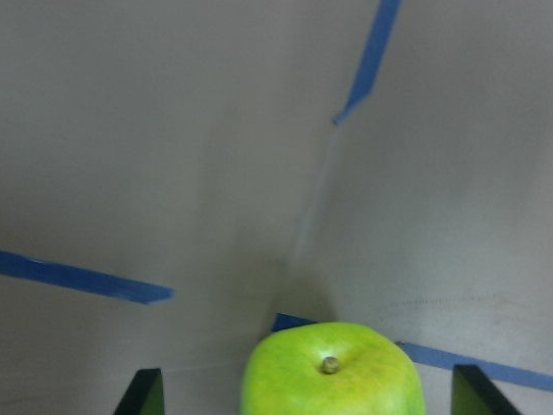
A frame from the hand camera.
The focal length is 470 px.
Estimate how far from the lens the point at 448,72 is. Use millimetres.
It's about 269 mm away.
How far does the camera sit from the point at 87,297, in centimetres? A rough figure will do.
25 cm from the camera.
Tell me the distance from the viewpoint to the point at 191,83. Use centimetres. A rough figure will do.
Close to 25 cm.
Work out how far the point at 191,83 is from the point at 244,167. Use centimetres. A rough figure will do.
My estimate is 5 cm.
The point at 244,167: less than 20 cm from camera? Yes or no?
no
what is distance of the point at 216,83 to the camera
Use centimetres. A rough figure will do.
Roughly 25 cm.
